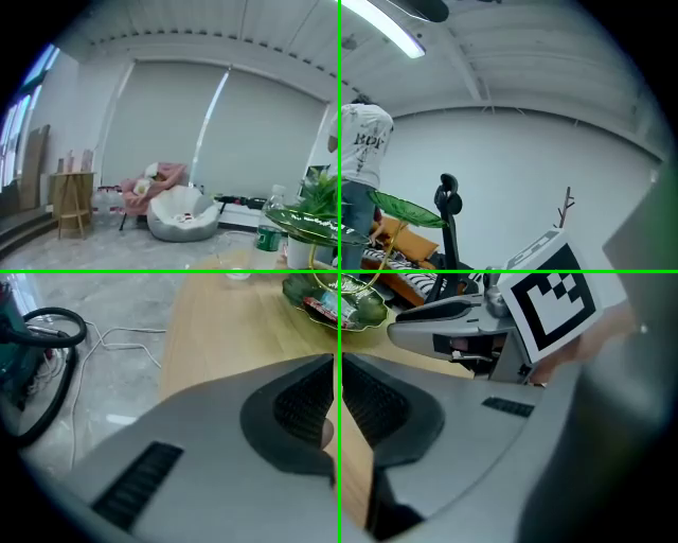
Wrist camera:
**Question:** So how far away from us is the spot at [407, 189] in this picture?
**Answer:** about 210.6 cm

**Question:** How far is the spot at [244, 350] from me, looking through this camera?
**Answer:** about 19.8 cm

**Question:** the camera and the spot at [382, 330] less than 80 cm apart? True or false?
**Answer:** true

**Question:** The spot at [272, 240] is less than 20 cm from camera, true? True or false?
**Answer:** false

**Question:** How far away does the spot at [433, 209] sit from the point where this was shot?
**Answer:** about 181.3 cm

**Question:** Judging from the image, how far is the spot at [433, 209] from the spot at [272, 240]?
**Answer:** about 213.5 cm

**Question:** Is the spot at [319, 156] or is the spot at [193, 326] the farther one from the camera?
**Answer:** the spot at [319, 156]

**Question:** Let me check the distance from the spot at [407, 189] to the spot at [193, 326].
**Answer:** about 264.1 cm

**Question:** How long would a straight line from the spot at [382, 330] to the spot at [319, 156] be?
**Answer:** about 308.4 cm

